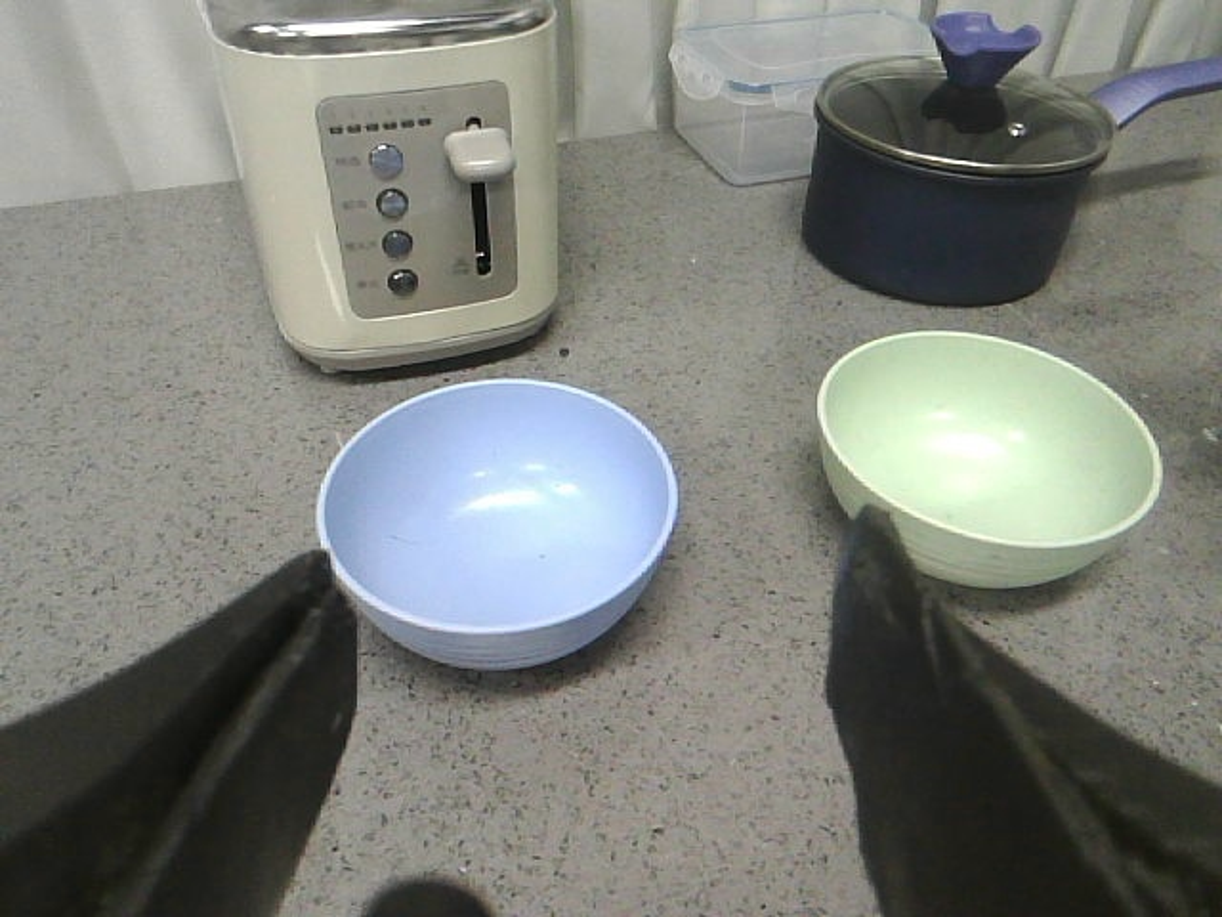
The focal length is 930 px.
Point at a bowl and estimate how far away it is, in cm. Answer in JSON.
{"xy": [1012, 469], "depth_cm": 43.5}
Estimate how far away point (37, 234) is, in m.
0.602
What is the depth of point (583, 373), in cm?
50.1
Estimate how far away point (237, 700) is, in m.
0.084
